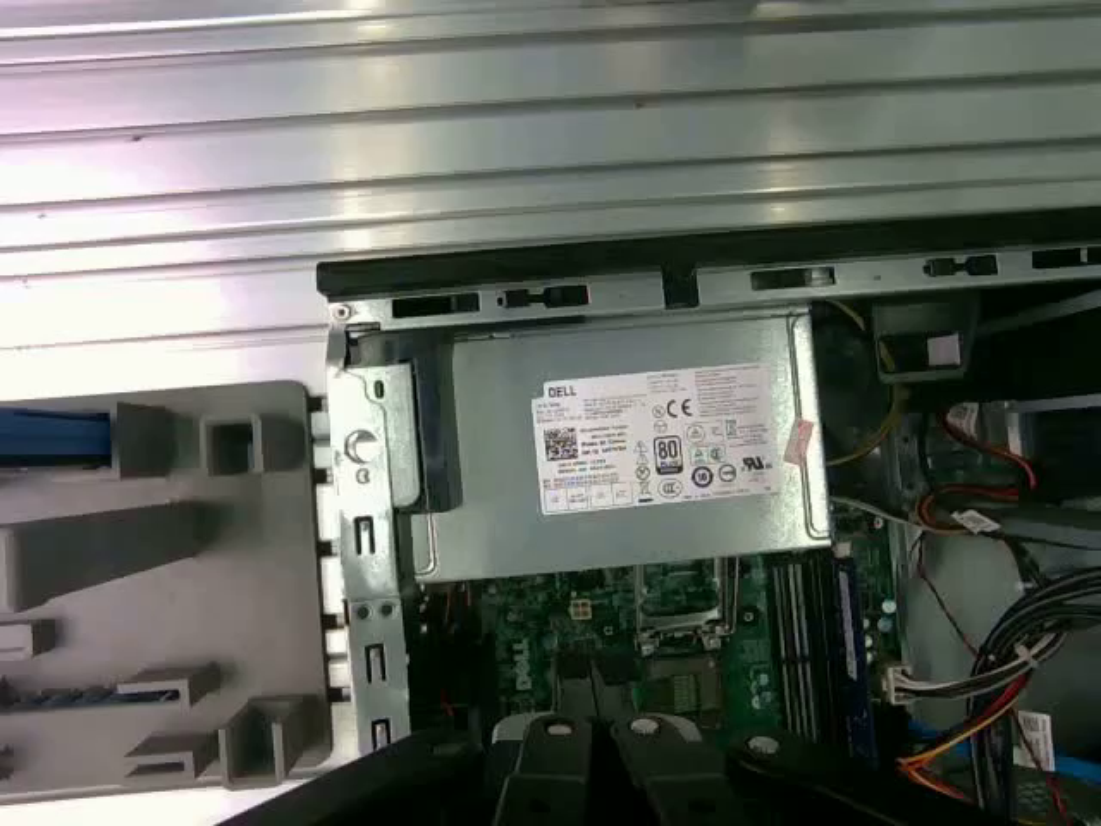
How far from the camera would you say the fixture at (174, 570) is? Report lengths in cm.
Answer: From the lens, the fixture at (174, 570) is about 36.2 centimetres away.
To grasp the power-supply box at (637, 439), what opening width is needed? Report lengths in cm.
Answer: The width of the power-supply box at (637, 439) is 7.9 centimetres.
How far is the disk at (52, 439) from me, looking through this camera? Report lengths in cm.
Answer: From the viewpoint of this photo, the disk at (52, 439) is 29.2 centimetres away.
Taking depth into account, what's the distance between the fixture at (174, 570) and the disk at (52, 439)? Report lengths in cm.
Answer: The estimated distance from the disk at (52, 439) to the fixture at (174, 570) is 10.2 centimetres.
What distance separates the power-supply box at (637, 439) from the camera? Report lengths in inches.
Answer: Measured from the camera, the power-supply box at (637, 439) is 8.7 inches away.
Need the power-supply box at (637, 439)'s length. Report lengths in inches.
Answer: In real life, the power-supply box at (637, 439) is about 4.6 inches long.
